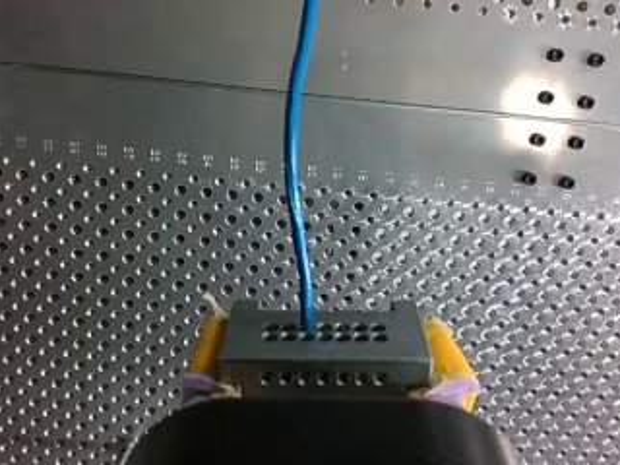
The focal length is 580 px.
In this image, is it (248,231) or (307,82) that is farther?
(248,231)

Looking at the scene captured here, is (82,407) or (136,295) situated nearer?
(136,295)

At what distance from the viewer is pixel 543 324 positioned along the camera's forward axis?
1.594 feet

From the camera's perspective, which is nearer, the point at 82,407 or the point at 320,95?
the point at 320,95

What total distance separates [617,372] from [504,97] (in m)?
0.26

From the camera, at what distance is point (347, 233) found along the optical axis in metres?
0.46

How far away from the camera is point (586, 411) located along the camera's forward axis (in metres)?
0.51

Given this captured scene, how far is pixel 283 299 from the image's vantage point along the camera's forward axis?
1.577 feet

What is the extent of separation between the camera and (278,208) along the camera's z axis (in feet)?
1.50

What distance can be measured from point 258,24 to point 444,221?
0.669ft

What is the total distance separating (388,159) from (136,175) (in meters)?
0.19

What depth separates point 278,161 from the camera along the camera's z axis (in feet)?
1.47

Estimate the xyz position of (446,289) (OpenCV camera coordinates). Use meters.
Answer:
(0.113, 0.047, 0.479)

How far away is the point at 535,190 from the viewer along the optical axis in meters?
0.45

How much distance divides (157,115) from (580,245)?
13.57 inches

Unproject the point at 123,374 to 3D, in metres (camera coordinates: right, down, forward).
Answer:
(-0.160, 0.122, 0.501)

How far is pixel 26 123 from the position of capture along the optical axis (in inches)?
17.37
